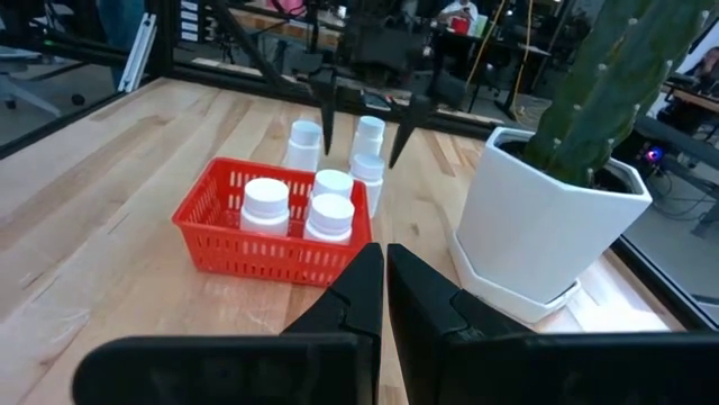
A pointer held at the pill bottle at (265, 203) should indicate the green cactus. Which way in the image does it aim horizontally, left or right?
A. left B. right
B.
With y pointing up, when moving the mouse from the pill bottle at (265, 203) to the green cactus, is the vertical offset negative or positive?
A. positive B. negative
A.
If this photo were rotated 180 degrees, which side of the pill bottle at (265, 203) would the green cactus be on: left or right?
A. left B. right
A.
